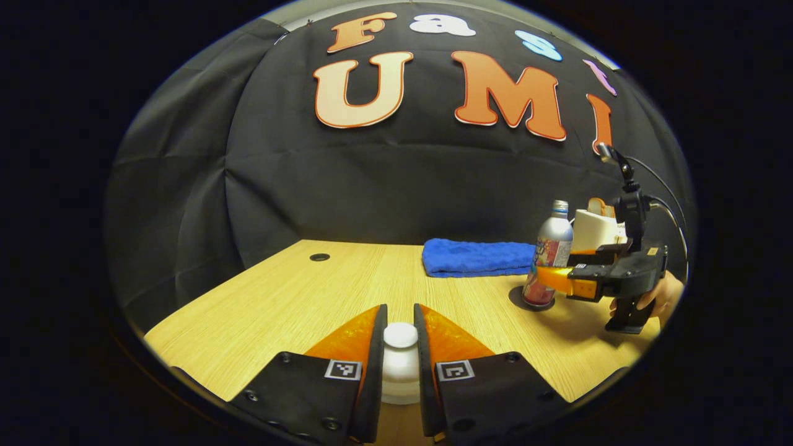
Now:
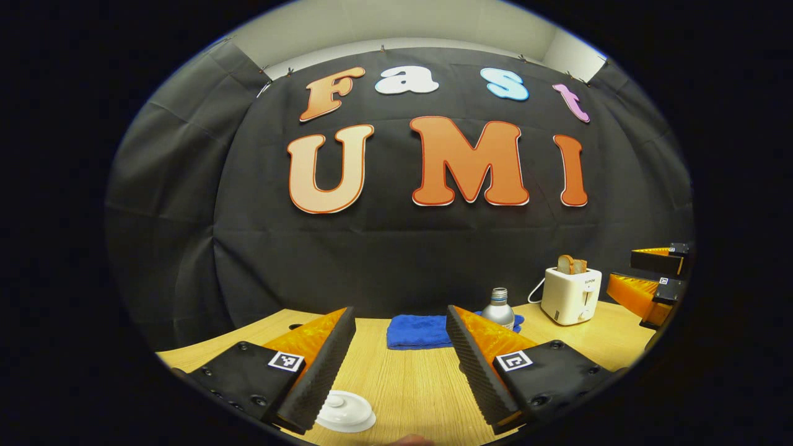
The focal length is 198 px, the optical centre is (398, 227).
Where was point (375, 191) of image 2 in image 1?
[413, 107]
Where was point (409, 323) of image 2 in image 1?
[445, 247]
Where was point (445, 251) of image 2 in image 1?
[485, 173]
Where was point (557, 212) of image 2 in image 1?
[588, 157]
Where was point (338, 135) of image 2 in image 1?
[373, 59]
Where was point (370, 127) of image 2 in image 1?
[409, 54]
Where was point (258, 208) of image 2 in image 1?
[278, 131]
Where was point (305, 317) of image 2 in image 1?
[326, 248]
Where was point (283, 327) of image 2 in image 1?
[300, 261]
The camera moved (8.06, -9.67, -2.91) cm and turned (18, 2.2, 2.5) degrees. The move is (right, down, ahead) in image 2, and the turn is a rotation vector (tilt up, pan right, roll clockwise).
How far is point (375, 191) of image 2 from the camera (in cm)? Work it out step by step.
Same point in image 1: (413, 107)
Lens distortion: too large to triangulate
Depth by eye ≈ 57.1 cm
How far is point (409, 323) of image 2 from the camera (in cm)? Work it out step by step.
Same point in image 1: (445, 247)
Lens distortion: too large to triangulate
Depth by eye ≈ 50.6 cm
